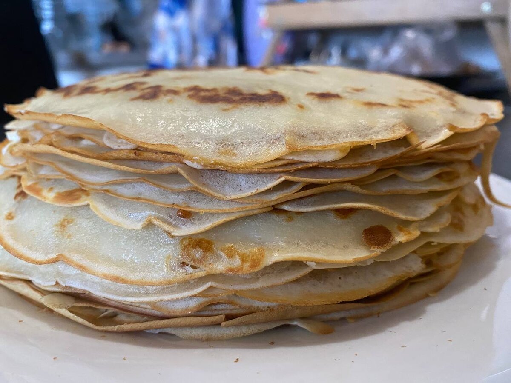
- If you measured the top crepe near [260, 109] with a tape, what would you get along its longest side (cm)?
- Approximately 20.5 cm
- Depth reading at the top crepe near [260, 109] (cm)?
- Approximately 23.6 cm
